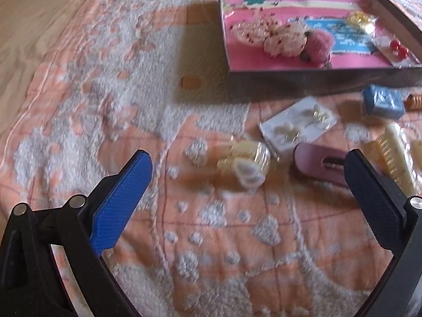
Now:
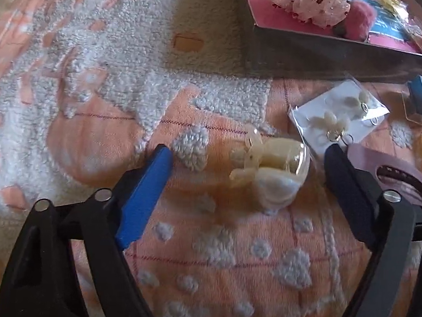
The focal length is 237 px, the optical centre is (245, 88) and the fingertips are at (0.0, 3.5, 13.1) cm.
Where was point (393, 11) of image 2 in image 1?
[360, 28]
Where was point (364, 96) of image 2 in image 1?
[317, 107]
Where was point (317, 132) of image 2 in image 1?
[279, 136]
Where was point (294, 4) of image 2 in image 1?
[265, 44]
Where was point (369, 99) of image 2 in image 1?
[321, 110]
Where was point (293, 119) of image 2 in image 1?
[261, 129]
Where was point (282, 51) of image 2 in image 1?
[255, 84]
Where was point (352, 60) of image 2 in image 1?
[308, 82]
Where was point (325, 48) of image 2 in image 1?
[287, 76]
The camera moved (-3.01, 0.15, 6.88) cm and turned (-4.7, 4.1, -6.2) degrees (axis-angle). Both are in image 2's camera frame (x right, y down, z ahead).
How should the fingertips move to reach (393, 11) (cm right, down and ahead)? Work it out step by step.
Match in image 1: (360, 28)
Lens distortion: too large to triangulate
Estimated depth ≈ 24.4 cm
Right of the camera ≈ 18.5 cm
Down from the camera ≈ -9.6 cm
From the fingertips = (right, down, depth) - fingertips = (18.5, -9.6, 24.4) - (0.0, 3.5, 13.1) = (18.5, -13.1, 11.3) cm
Between the fingers? no
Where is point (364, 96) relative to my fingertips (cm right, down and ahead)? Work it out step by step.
Match in image 1: (317, 107)
Lens distortion: too large to triangulate
Estimated depth ≈ 14.7 cm
Right of the camera ≈ 8.1 cm
Down from the camera ≈ 0.5 cm
From the fingertips = (right, down, depth) - fingertips = (8.1, 0.5, 14.7) - (0.0, 3.5, 13.1) = (8.1, -3.0, 1.6) cm
Between the fingers? no
